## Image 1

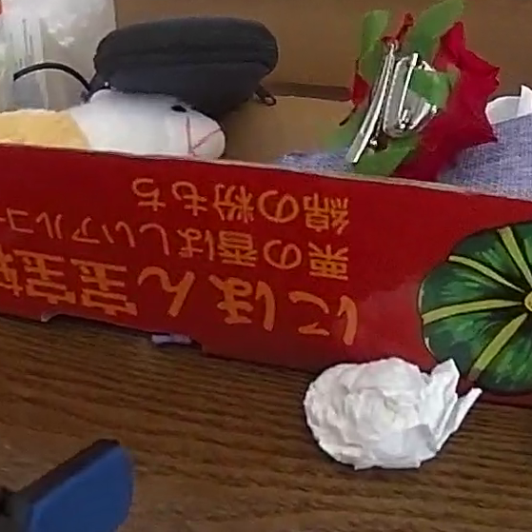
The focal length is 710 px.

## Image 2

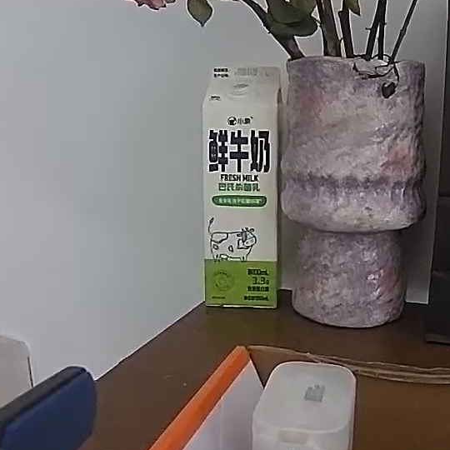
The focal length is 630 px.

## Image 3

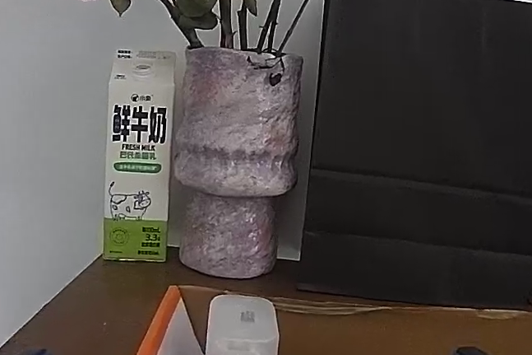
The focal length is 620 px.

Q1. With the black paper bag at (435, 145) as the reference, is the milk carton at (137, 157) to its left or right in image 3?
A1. Left.

